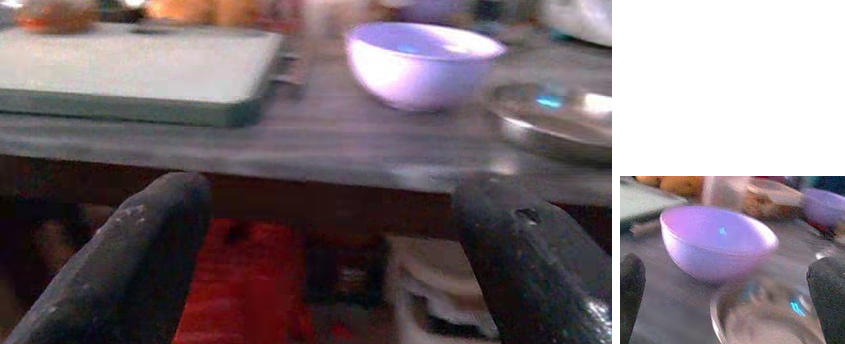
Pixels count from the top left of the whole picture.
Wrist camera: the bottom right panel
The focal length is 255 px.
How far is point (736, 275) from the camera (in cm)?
25.8
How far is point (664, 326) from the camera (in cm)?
22.9
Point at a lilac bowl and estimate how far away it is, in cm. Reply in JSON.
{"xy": [717, 240], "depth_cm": 34.7}
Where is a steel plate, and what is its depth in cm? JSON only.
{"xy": [776, 337], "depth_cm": 23.2}
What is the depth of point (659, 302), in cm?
25.7
